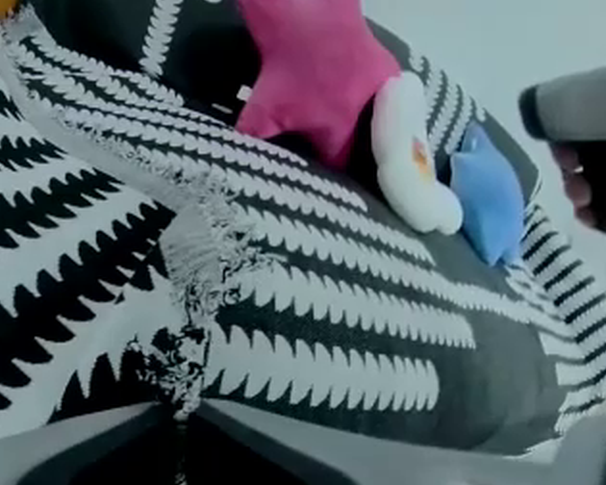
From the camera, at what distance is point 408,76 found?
1.925ft

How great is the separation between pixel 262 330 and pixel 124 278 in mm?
103

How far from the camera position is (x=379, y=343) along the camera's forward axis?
26.6cm

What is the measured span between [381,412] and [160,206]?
0.25 metres

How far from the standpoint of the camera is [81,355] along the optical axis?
0.380 feet

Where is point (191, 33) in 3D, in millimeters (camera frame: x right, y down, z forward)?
(-172, -391, 448)

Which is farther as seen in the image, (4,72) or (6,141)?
(4,72)

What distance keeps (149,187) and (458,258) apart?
1.822 feet

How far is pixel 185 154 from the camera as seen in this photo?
0.999 ft

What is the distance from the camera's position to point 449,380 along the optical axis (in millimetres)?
302

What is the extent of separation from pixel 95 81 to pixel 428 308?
542mm

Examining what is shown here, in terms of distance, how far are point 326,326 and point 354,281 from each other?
0.244 feet

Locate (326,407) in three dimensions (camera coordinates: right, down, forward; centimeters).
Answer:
(2.3, 11.7, 20.0)

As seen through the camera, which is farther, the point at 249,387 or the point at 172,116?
the point at 172,116

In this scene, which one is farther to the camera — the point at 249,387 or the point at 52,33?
the point at 52,33

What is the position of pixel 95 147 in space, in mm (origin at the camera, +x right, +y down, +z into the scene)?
(-189, -97, 221)

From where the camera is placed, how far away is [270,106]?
454 millimetres

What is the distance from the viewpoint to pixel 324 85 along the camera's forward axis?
45.6 cm

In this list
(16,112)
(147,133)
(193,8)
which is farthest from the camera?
(193,8)

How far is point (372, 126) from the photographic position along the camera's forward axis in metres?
0.53

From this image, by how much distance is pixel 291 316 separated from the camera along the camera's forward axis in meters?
0.23

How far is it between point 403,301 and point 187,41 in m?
0.54

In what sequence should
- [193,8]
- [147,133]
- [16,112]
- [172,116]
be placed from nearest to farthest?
[16,112], [147,133], [172,116], [193,8]
